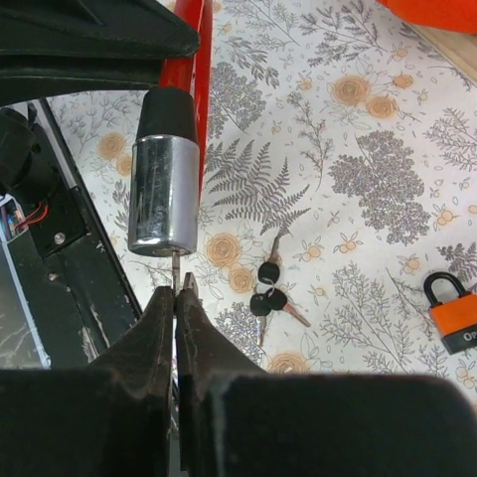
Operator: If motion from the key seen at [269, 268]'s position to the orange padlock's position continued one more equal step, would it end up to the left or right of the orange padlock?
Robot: right
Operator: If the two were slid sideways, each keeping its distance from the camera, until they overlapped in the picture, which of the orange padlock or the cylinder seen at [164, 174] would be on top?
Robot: the cylinder
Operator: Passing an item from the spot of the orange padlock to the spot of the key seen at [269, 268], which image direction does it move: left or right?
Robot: left
